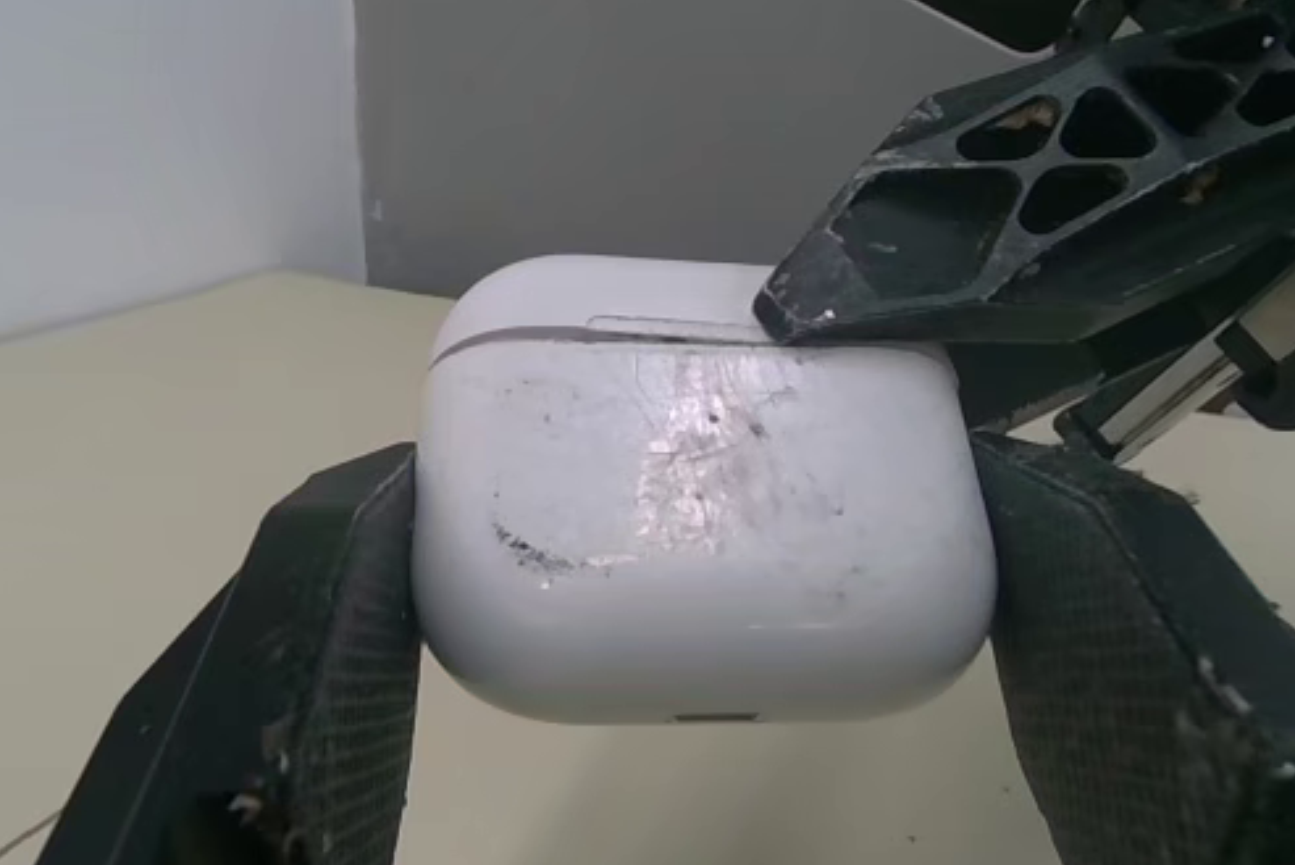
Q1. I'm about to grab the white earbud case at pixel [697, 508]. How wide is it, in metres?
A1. around 0.048 metres

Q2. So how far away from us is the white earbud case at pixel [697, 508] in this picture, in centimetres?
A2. around 8.4 centimetres

